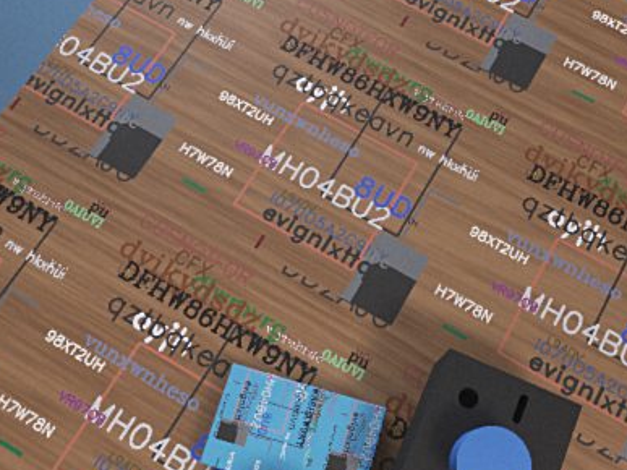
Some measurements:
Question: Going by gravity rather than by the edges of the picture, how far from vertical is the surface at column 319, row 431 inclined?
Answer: approx. 90 degrees

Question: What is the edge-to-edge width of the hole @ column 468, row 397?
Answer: approx. 1.3 centimetres

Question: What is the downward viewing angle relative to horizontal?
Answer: approx. 70 degrees

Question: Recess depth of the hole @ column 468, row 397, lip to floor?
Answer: approx. 1.5 centimetres

